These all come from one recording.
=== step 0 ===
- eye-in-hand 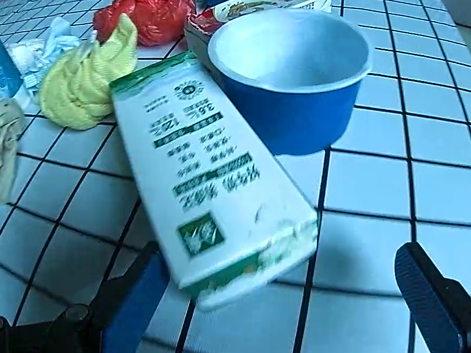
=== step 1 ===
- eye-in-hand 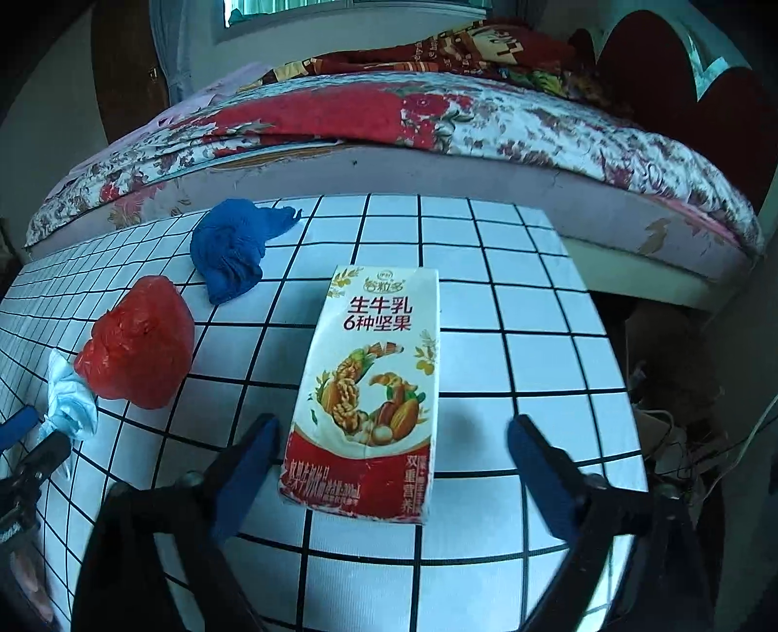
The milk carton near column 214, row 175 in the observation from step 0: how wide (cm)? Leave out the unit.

5.3

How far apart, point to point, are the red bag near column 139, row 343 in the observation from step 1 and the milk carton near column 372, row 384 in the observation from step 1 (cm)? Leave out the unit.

12.1

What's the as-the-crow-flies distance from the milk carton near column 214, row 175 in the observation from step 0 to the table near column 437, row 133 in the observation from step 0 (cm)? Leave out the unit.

13.6

